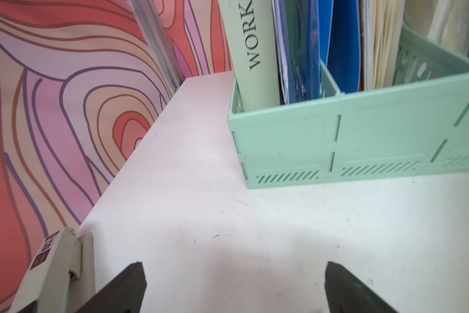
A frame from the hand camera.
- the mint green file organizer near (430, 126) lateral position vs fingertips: Right: 14 cm
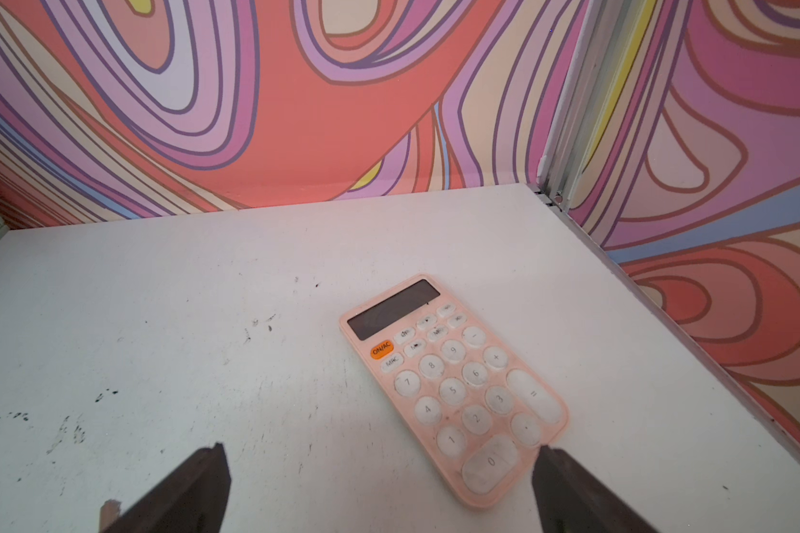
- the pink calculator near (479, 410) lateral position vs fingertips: Right: 6 cm
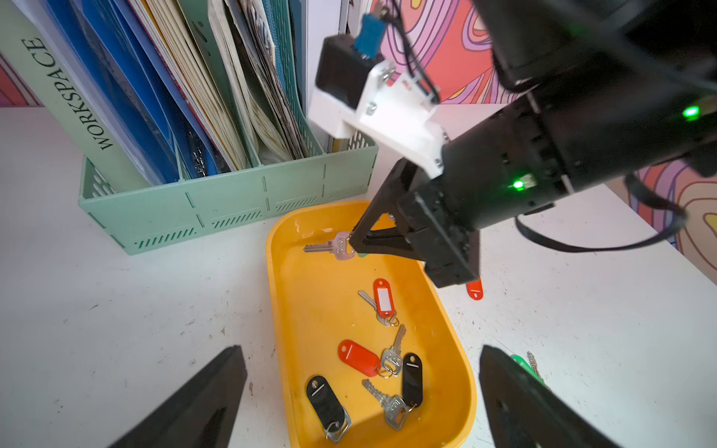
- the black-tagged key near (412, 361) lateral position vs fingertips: Right: 6 cm
